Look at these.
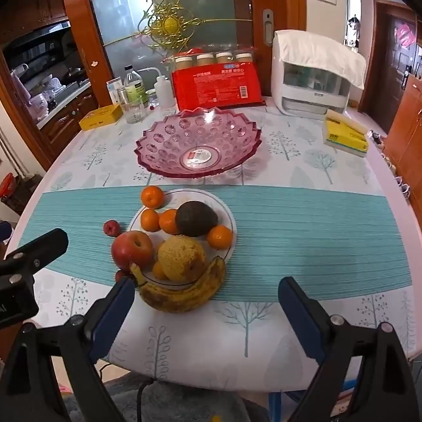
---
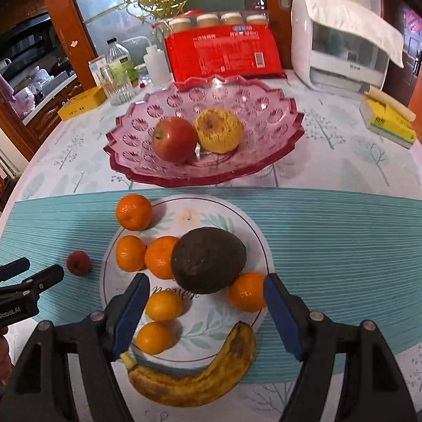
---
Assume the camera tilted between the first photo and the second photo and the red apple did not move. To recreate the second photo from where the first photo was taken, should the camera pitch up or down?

Down

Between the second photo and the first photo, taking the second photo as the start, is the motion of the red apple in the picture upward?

No

